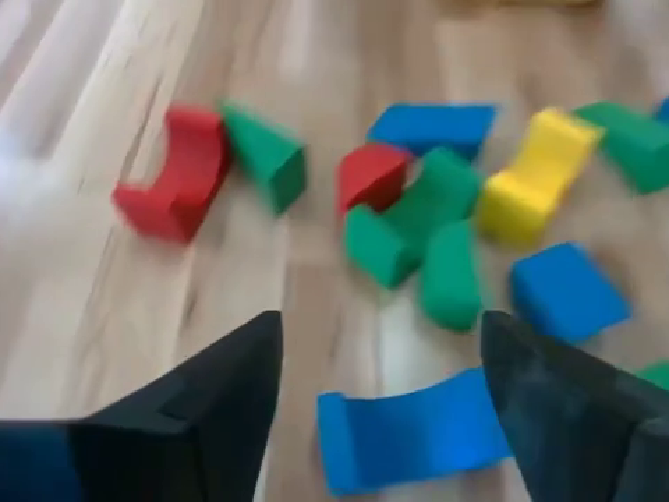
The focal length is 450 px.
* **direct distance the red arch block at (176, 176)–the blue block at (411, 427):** 16.1 cm.
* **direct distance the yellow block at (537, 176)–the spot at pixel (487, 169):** 2.9 cm.
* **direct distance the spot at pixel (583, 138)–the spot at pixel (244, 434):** 19.7 cm.
